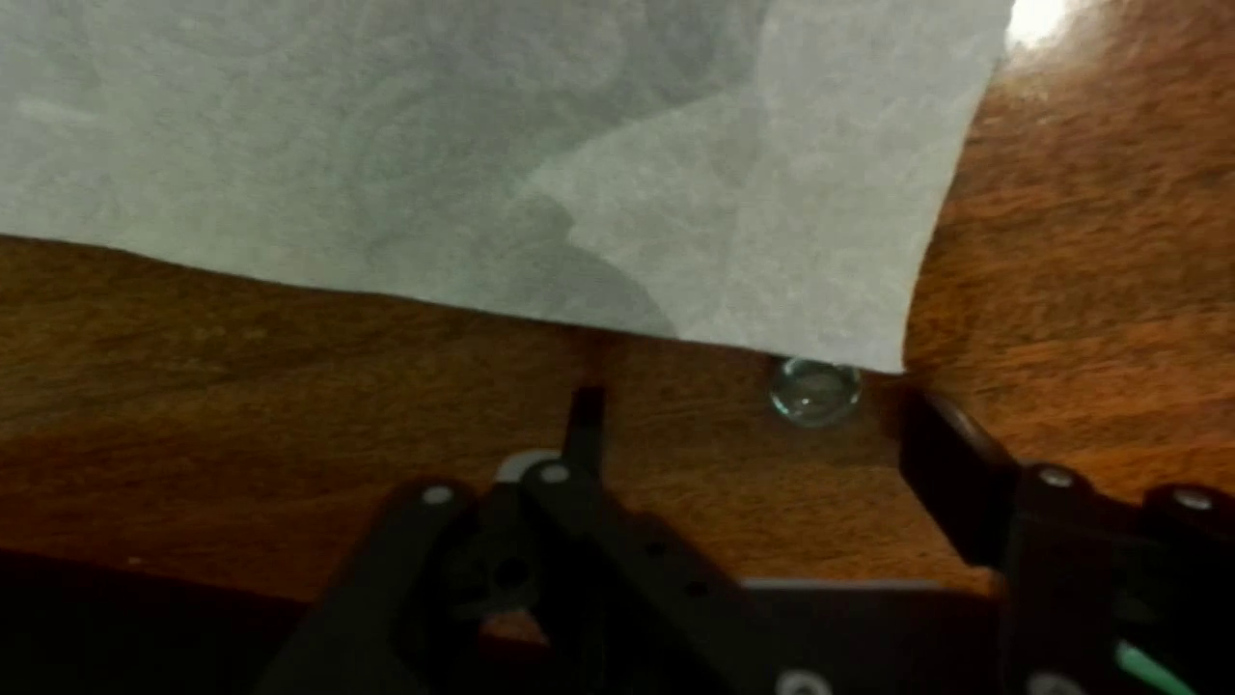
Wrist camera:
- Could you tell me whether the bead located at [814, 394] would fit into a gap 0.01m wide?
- no
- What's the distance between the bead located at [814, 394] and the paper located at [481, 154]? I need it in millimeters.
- 90mm
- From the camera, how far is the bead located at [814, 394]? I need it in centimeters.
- 16.2cm
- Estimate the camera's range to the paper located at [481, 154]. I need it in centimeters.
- 14.3cm
